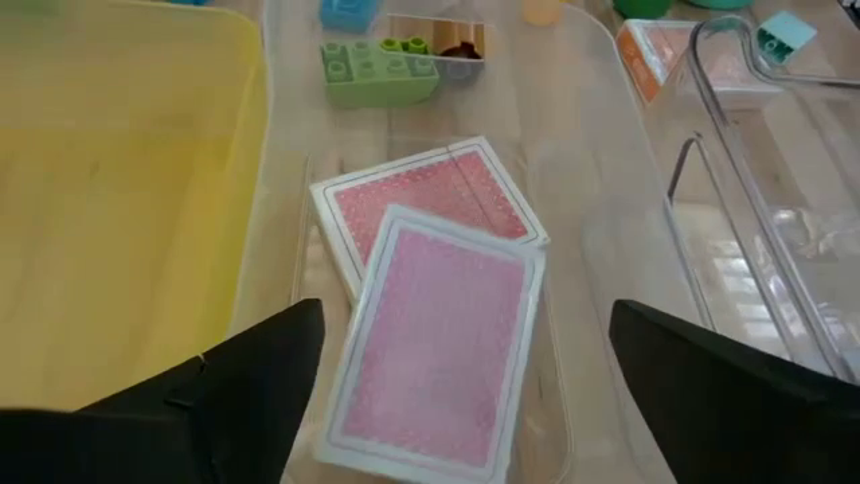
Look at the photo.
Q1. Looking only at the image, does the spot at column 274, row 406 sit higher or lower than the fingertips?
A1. In the image, the spot at column 274, row 406 appears lower than the fingertips.

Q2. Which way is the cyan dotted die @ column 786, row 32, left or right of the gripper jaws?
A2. right

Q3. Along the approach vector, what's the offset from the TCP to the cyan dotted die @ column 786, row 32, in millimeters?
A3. 264 mm or so.

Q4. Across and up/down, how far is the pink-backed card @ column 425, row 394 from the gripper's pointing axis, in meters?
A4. Move 0.013 m left and 0.044 m down.

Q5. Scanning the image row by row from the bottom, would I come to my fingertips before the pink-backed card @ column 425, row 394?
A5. No.

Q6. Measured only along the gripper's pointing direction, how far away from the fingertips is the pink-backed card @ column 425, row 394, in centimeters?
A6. About 2.7 cm.

